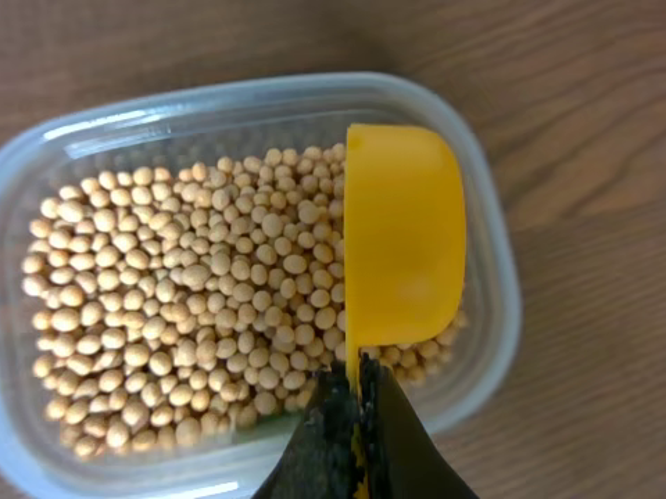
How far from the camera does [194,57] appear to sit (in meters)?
0.217

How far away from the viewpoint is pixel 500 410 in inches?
8.22

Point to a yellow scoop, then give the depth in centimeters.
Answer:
[400, 250], 9.7 centimeters

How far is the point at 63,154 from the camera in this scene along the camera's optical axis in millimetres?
135

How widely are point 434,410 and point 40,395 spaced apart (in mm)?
116

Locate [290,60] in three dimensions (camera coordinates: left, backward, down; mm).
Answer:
(21, -222, -94)

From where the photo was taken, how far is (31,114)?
0.205 m

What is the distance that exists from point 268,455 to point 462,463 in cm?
11.5

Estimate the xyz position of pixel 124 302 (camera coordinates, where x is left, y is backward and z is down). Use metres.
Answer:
(0.066, -0.144, 0.017)

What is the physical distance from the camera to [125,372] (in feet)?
0.464

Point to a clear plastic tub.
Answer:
(0, 208)

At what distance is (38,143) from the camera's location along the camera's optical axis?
13.1cm

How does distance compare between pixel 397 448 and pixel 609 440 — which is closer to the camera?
pixel 397 448

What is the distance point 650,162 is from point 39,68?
310mm

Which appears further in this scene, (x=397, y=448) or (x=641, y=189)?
(x=641, y=189)

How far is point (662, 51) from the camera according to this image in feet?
0.817

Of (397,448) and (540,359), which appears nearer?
(397,448)

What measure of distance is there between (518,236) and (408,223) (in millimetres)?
147

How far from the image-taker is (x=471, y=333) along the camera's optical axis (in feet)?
0.485
